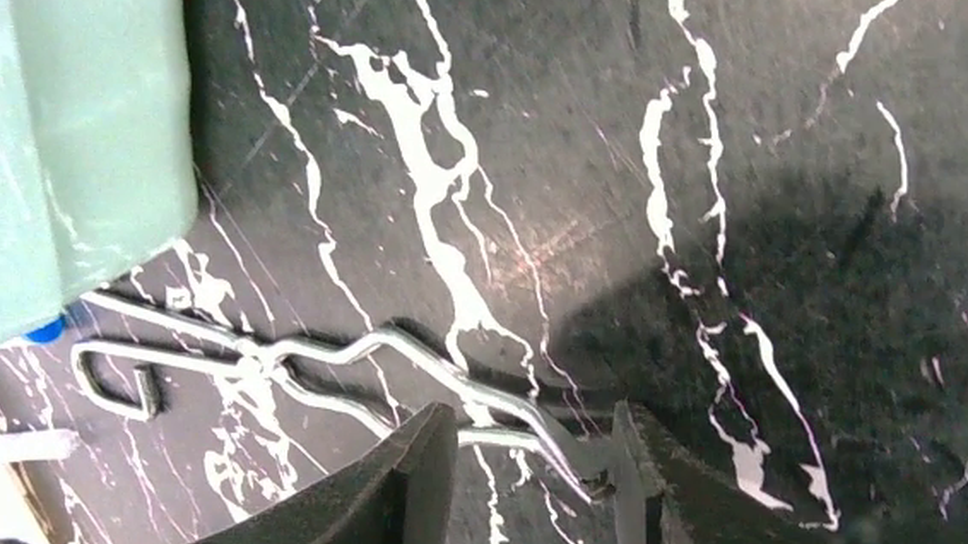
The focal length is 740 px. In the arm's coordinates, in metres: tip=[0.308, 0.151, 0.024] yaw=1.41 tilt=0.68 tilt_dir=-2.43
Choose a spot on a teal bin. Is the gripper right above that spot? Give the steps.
Teal bin: at (21, 178)
Going straight down, the gripper lands at: (562, 391)
Gap right in the picture ≈ -0.093 m
Gap up in the picture ≈ 0.046 m
Picture right, in the arm's axes = (cos(yaw), sin(yaw)) = (cos(1.41), sin(1.41)) = (0.160, 0.987)
Picture up, in the arm's axes = (-sin(yaw), cos(yaw)) = (-0.987, 0.160)
Move = gap right × picture right + gap up × picture up = -0.093 × (0.160, 0.987) + 0.046 × (-0.987, 0.160) = (-0.060, -0.084) m
New position = tip + move = (0.308, 0.151) + (-0.060, -0.084) = (0.248, 0.067) m
Distance to move = √((-0.060)² + (-0.084)²) = 0.103 m
Lined up (within 0.02 m)? 0.103 ≥ 0.02, so no
